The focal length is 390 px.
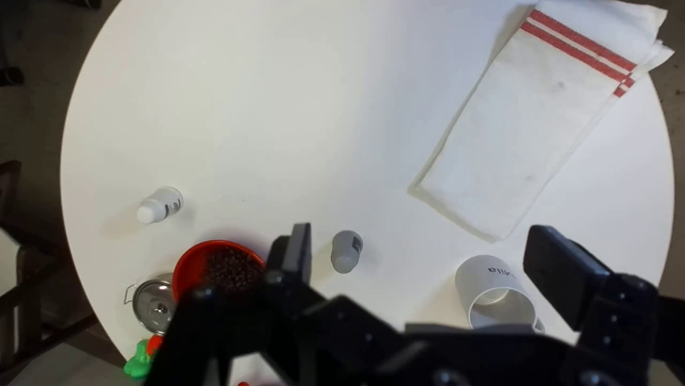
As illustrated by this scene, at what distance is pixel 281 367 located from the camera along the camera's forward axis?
4.35 inches

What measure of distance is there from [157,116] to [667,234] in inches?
28.90

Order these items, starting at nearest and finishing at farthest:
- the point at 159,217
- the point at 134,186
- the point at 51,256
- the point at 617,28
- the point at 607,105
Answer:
1. the point at 617,28
2. the point at 607,105
3. the point at 159,217
4. the point at 134,186
5. the point at 51,256

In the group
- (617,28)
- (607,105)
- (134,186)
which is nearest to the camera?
(617,28)

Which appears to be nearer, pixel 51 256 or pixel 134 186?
pixel 134 186

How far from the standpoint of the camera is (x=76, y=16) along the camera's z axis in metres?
1.38

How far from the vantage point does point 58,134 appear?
58.77 inches

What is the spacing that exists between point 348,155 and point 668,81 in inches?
44.11

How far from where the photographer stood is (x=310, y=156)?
572mm

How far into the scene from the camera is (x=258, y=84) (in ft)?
1.84

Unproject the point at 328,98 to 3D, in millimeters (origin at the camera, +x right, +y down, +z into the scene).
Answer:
(-20, -133, 552)

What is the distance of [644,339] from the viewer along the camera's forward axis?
0.09 meters

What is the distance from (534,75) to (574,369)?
493 millimetres

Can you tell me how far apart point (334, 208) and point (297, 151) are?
0.10 m

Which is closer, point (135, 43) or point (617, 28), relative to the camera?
point (617, 28)

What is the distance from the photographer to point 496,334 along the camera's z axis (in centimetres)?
9.7

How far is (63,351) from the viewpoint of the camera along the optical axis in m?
1.60

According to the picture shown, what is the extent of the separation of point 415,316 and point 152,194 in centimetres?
44.3

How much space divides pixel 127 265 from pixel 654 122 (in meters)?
0.80

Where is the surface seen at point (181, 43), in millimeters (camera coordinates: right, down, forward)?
(-232, -215, 564)

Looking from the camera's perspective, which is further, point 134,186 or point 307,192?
point 134,186

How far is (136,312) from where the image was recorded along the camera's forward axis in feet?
2.12

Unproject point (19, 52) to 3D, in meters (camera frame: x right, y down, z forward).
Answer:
(-1.187, -0.518, 1.445)
